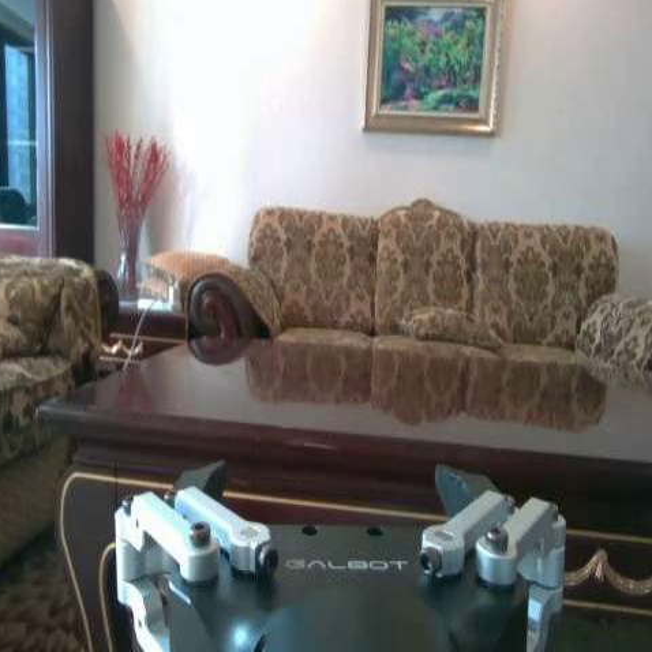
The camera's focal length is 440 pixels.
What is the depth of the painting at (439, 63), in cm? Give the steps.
True size ≈ 76.9 cm
Edges: (370, 60), (498, 66)
Apparent size = √((498 − 370)² + (66 − 60)²) = 128 px
Distance = focal length × true size ÷ apparent size = 440 × 76.9 ÷ 128 = 264.3 cm
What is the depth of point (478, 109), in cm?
268.9
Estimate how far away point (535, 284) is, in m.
2.387
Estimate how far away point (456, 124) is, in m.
2.707
